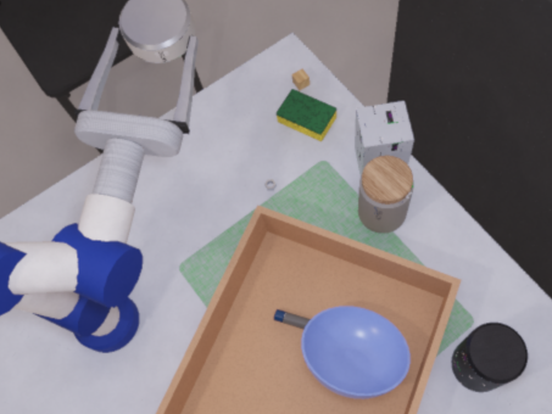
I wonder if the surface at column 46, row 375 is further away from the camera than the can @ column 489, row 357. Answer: yes
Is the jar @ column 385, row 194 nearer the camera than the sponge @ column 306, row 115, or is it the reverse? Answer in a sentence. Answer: The nearer to the camera, of the jar @ column 385, row 194 and the sponge @ column 306, row 115, is the jar.
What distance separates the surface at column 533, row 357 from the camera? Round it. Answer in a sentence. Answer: Seen from the camera, the surface at column 533, row 357 lies at a depth of 76 centimetres.
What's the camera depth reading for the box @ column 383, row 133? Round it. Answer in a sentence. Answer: Looking through the camera, the box @ column 383, row 133 is about 80 centimetres away.
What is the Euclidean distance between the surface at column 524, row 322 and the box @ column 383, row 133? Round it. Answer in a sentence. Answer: The distance from the surface at column 524, row 322 to the box @ column 383, row 133 is 33 centimetres.
